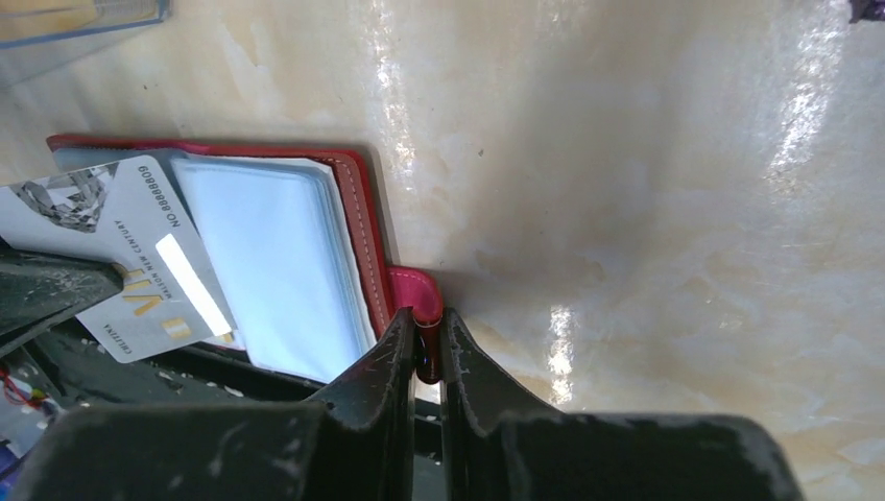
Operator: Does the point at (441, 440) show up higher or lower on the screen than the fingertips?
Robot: lower
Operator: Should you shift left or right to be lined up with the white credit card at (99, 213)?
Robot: left
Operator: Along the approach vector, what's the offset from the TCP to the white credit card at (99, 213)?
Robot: 28 millimeters
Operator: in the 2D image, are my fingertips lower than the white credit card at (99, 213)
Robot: yes
